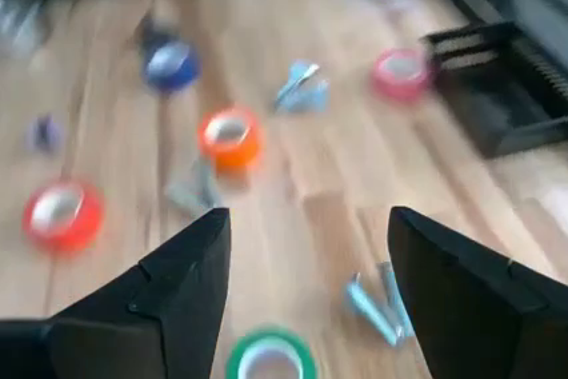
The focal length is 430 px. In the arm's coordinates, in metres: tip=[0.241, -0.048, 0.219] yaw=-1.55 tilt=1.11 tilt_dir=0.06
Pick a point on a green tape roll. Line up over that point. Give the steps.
Green tape roll: pixel (271, 342)
Where the gripper would land: below the picture
Offset right in the picture ≈ -0.026 m
Offset up in the picture ≈ 0.044 m
Picture right, in the arm's axes = (cos(yaw), sin(yaw)) = (cos(-1.55), sin(-1.55)) = (0.021, -1.000)
Picture up, in the arm's axes = (-sin(yaw), cos(yaw)) = (1.000, 0.021)
Move = offset right × picture right + offset up × picture up = -0.026 × (0.021, -1.000) + 0.044 × (1.000, 0.021) = (0.043, 0.027) m
Goal = tip + move = (0.241, -0.048) + (0.043, 0.027) = (0.284, -0.021) m
Length of the move = √(0.043² + 0.027²) = 0.051 m
Lined up already (within 0.02 m)? 0.051 ≥ 0.02, so no
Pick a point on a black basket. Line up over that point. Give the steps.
Black basket: pixel (520, 102)
Where the gripper would land: below the picture
Offset right in the picture ≈ 0.242 m
Offset up in the picture ≈ 0.293 m
Picture right, in the arm's axes = (cos(yaw), sin(yaw)) = (cos(-1.55), sin(-1.55)) = (0.021, -1.000)
Picture up, in the arm's axes = (-sin(yaw), cos(yaw)) = (1.000, 0.021)
Move = offset right × picture right + offset up × picture up = 0.242 × (0.021, -1.000) + 0.293 × (1.000, 0.021) = (0.298, -0.236) m
Goal = tip + move = (0.241, -0.048) + (0.298, -0.236) = (0.539, -0.284) m
Length of the move = √(0.298² + (-0.236)²) = 0.380 m
Lined up already (within 0.02 m)? 0.380 ≥ 0.02, so no
